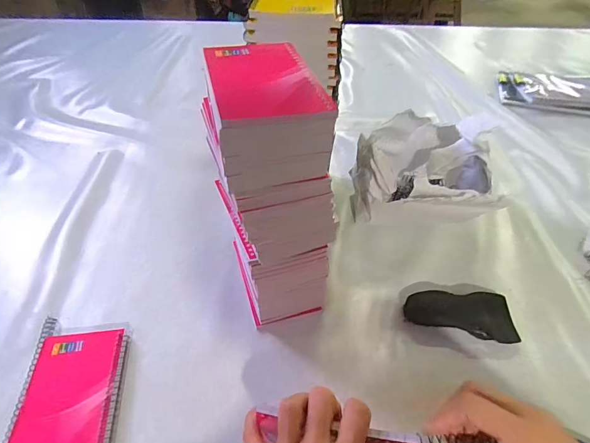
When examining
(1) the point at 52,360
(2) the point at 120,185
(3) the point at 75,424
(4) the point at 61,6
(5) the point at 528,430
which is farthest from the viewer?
(4) the point at 61,6

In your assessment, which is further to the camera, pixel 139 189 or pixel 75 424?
pixel 139 189

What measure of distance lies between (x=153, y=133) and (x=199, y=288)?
0.362 m

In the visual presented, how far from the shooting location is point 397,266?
0.491 meters

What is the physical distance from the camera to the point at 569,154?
0.673m

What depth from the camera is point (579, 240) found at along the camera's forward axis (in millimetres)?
526

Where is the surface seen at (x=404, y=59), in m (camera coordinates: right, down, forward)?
(0.284, -0.419, 0.956)

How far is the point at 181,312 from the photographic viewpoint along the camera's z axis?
1.427 feet

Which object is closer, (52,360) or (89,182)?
(52,360)

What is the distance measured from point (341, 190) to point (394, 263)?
0.511 ft

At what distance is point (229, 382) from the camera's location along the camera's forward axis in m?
0.378

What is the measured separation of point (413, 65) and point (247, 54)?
2.463 ft

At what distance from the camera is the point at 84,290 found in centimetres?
44.4

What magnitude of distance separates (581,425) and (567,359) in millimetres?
65

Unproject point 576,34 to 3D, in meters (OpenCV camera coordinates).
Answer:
(0.829, -0.550, 1.100)

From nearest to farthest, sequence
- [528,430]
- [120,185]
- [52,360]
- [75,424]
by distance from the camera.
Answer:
1. [528,430]
2. [75,424]
3. [52,360]
4. [120,185]

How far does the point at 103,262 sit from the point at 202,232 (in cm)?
13.5

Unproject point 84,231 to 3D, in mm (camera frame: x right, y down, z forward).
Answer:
(-301, 14, 513)

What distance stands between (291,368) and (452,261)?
268mm

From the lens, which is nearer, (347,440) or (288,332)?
(347,440)

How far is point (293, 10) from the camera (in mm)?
352

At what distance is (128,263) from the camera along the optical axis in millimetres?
480

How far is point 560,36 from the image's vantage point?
1.121 meters
